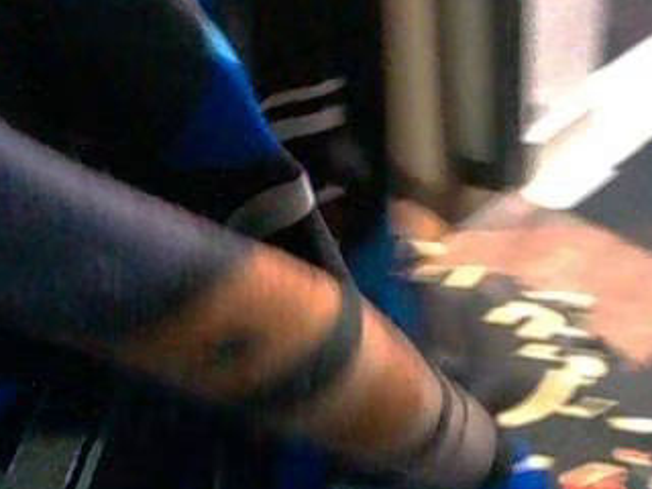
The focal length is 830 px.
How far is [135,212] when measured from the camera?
0.071 m

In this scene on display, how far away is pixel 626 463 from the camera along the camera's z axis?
0.313 meters

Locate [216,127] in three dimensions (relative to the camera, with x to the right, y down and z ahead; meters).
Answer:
(-0.010, -0.011, 0.078)

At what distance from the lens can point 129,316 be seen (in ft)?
0.240

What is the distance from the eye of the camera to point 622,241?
3.573 feet

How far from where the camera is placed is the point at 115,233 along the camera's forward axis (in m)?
0.070

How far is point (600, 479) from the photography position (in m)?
0.306

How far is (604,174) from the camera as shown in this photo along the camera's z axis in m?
1.198

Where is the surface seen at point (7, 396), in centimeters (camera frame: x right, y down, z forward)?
(-2.9, 1.4, 7.9)

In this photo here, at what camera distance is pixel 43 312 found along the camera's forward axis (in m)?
0.073

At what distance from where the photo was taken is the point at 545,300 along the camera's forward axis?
388 mm
